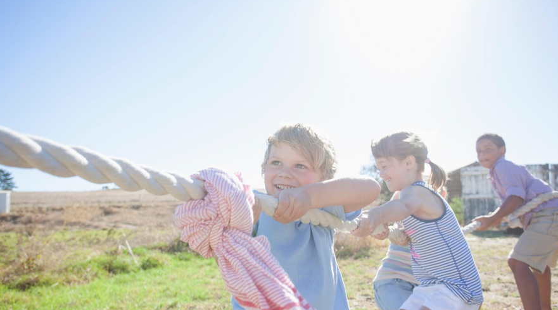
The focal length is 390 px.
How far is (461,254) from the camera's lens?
8.03ft

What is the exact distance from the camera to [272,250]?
7.06ft

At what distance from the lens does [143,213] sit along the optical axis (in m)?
24.4

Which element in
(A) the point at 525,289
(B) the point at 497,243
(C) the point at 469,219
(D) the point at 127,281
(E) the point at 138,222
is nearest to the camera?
(A) the point at 525,289

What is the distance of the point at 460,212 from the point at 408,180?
13275 millimetres

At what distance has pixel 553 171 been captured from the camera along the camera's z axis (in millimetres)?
13554

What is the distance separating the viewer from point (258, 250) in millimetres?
1235

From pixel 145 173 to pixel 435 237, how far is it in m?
2.03

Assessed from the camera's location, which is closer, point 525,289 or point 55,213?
point 525,289

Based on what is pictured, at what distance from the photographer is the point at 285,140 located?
213cm

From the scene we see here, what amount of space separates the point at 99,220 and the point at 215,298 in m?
18.5

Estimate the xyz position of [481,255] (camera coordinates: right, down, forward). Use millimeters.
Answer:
(4224, 2099, 8060)

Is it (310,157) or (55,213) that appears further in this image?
(55,213)

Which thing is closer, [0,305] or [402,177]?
[402,177]

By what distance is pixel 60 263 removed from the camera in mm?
7064

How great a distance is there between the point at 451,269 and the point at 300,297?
1576 millimetres

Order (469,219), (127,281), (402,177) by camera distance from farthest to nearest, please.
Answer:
1. (469,219)
2. (127,281)
3. (402,177)

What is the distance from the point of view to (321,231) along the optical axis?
2.27m

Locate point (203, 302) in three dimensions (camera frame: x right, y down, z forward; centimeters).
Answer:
(-97, 190, 496)

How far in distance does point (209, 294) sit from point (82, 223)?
50.9 feet

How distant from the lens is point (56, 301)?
210 inches

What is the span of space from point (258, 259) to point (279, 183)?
86 centimetres

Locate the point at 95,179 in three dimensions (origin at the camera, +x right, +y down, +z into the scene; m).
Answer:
(-0.48, 0.07, 1.01)
